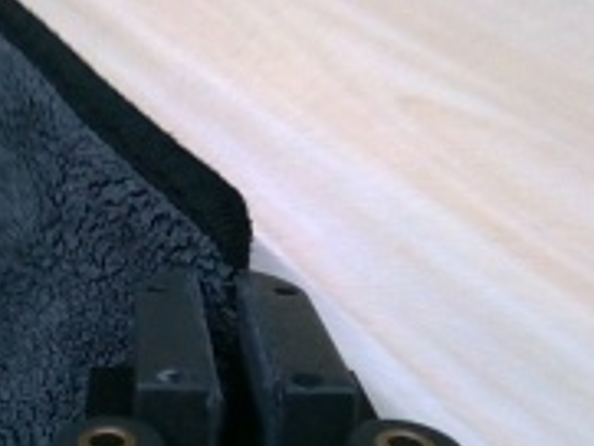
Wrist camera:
Seen from the camera, pixel (234, 388) lies at a depth of 9 cm.
The distance between the lens and the black edge binding near (106, 113) is 16 cm.
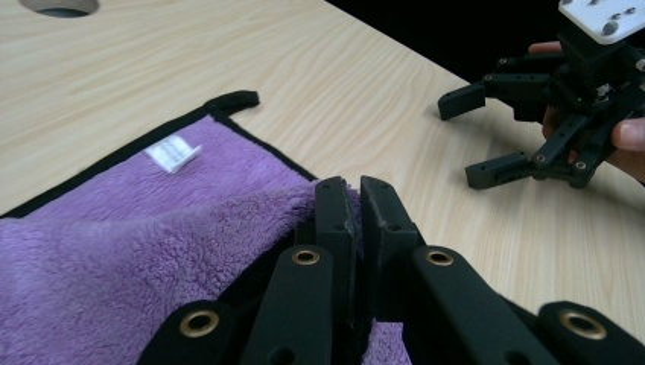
Seen from the camera, pixel (219, 82) lies at a depth of 25 cm.
The distance between the lens and the white label near (174, 152) is 19 cm.
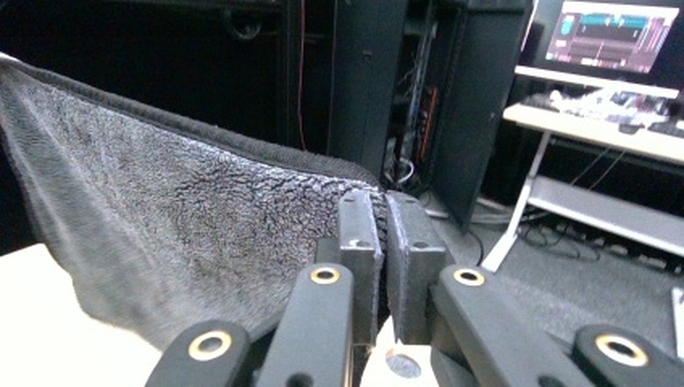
Seen from the camera, pixel (262, 176) lies at a depth of 12 cm.
The distance between the lens and pixel (510, 218) is 209 cm.
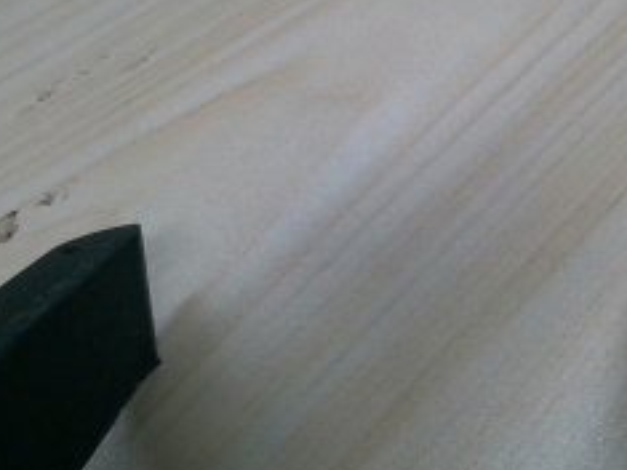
Seen from the camera, pixel (230, 25) lies at a depth of 13 cm.
The distance between the lens and pixel (436, 439) is 9 cm.
